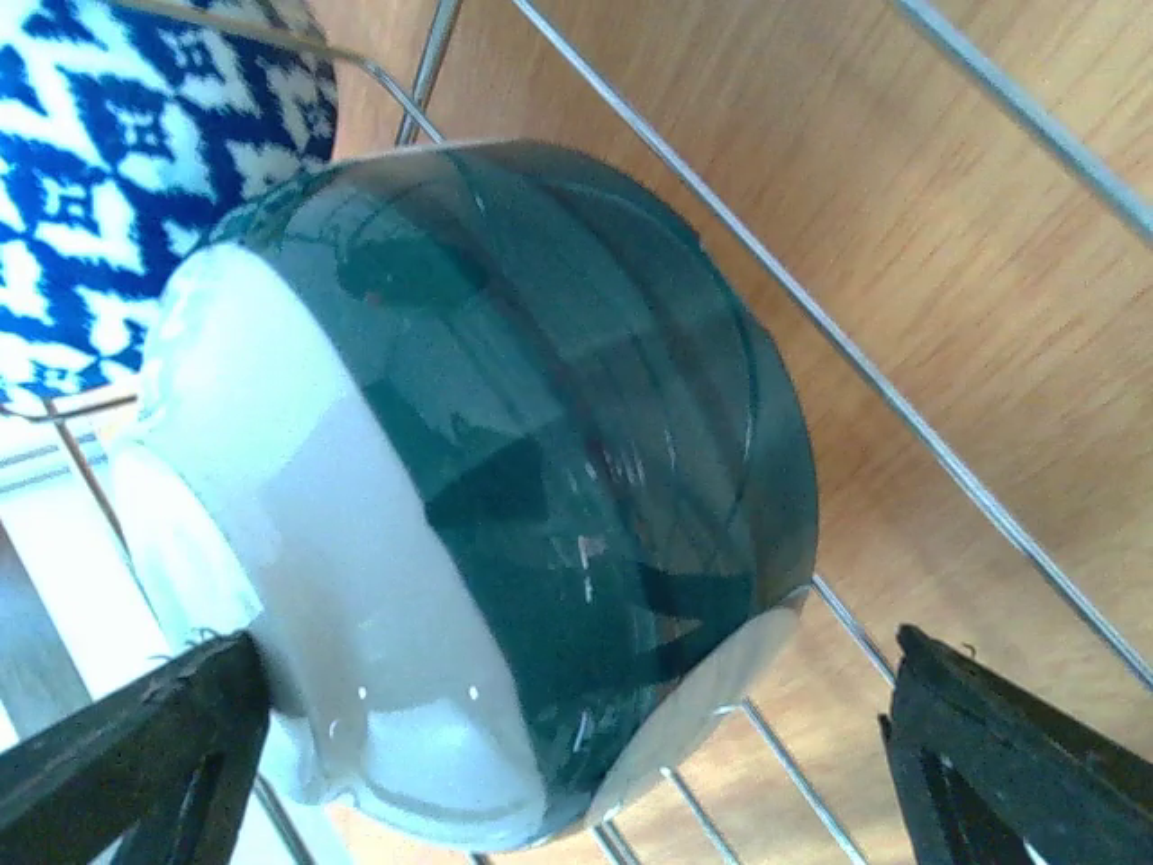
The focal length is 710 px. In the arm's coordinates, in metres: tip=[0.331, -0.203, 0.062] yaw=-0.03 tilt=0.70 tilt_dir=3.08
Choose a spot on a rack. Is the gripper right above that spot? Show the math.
Rack: at (1123, 199)
Spot straight below the gripper: (575, 677)
Offset right in the picture ≈ 0.039 m
Offset up in the picture ≈ 0.061 m
Picture right, in the arm's axes = (cos(yaw), sin(yaw)) = (cos(-0.03), sin(-0.03)) = (1.000, -0.030)
Picture up, in the arm's axes = (-sin(yaw), cos(yaw)) = (0.030, 1.000)
Move = offset right × picture right + offset up × picture up = 0.039 × (1.000, -0.030) + 0.061 × (0.030, 1.000) = (0.041, 0.060) m
Target = tip + move = (0.331, -0.203) + (0.041, 0.060) = (0.372, -0.143) m
Length of the move = √(0.041² + 0.060²) = 0.073 m
Lined up (within 0.02 m)? 0.073 ≥ 0.02, so no
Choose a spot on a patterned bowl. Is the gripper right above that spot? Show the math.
Patterned bowl: at (471, 442)
Spot straight below the gripper: (575, 677)
Offset right in the picture ≈ 0.000 m
Offset up in the picture ≈ 0.041 m
Picture right, in the arm's axes = (cos(yaw), sin(yaw)) = (cos(-0.03), sin(-0.03)) = (1.000, -0.030)
Picture up, in the arm's axes = (-sin(yaw), cos(yaw)) = (0.030, 1.000)
Move = offset right × picture right + offset up × picture up = 0.000 × (1.000, -0.030) + 0.041 × (0.030, 1.000) = (0.001, 0.041) m
Target = tip + move = (0.331, -0.203) + (0.001, 0.041) = (0.332, -0.162) m
Length of the move = √(0.001² + 0.041²) = 0.041 m
Lined up (within 0.02 m)? 0.041 ≥ 0.02, so no
